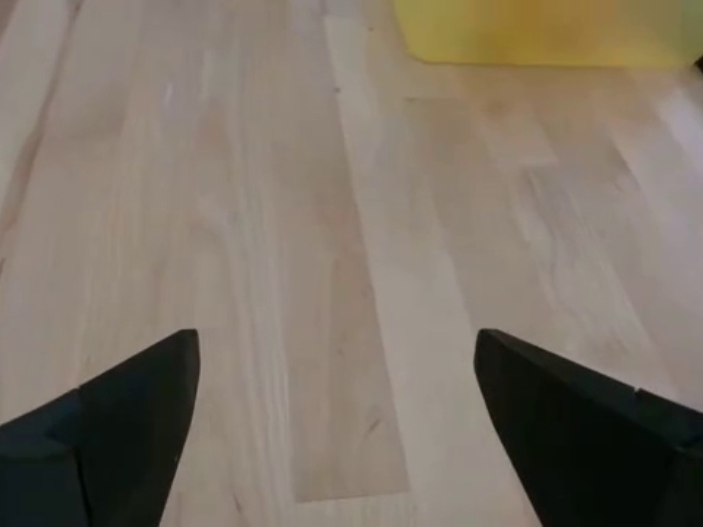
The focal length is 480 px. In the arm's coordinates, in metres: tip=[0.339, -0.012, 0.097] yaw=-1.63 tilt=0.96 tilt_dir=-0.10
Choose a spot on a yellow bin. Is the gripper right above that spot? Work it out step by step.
Yellow bin: at (658, 34)
Spot straight below the gripper: (301, 455)
Gap right in the picture ~ 0.263 m
Gap up in the picture ~ 0.286 m
Picture right, in the arm's axes = (cos(yaw), sin(yaw)) = (cos(-1.63), sin(-1.63)) = (-0.059, -0.998)
Picture up, in the arm's axes = (-sin(yaw), cos(yaw)) = (0.998, -0.059)
Move = gap right * picture right + gap up * picture up = 0.263 * (-0.059, -0.998) + 0.286 * (0.998, -0.059) = (0.270, -0.279) m
New position = tip + move = (0.339, -0.012) + (0.270, -0.279) = (0.609, -0.291) m
Distance to move = sqrt(0.270**2 + (-0.279)**2) = 0.388 m
Lined up (within 0.02 m)? 0.388 >= 0.02, so no
